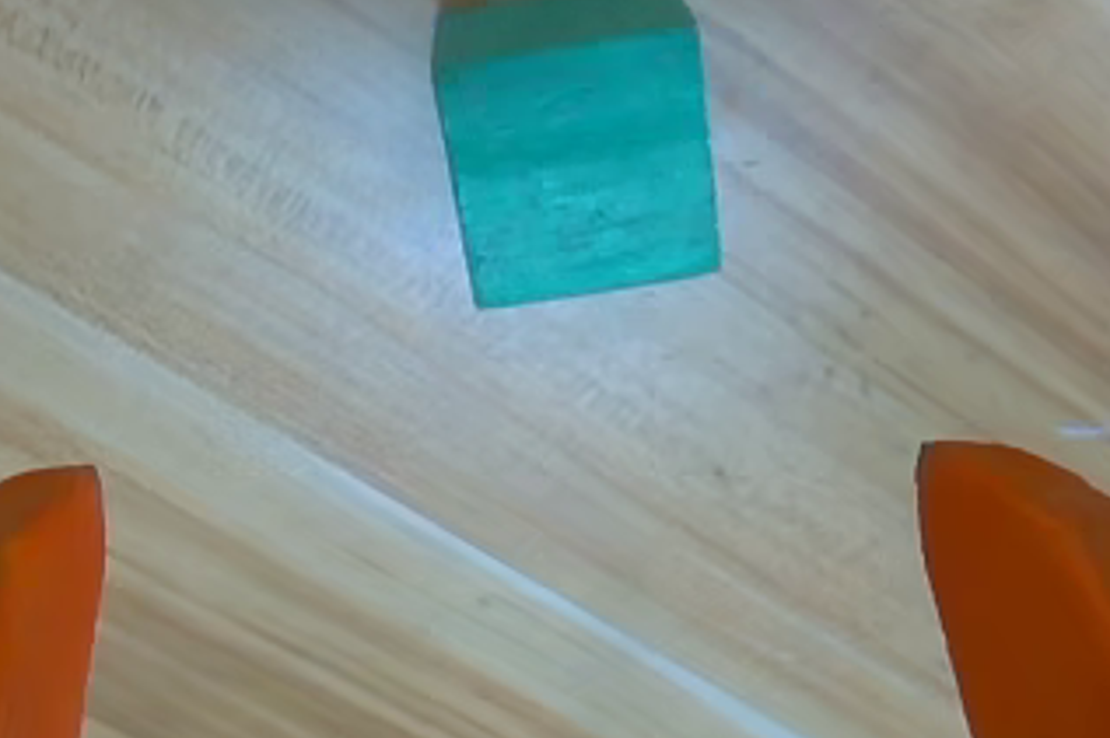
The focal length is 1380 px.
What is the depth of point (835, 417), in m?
0.277
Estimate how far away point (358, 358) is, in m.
0.275
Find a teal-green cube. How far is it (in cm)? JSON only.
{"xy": [576, 120], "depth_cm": 20.9}
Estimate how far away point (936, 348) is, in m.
0.269
